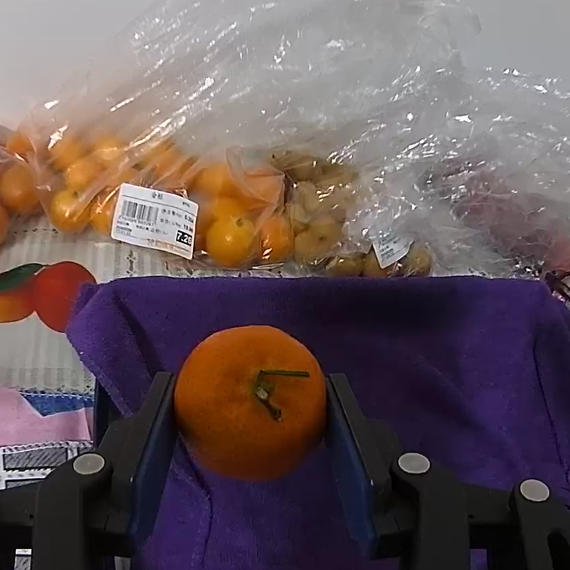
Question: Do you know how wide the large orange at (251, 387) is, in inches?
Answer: Around 1.5 in.

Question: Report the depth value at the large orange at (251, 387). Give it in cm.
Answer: Around 9.5 cm.

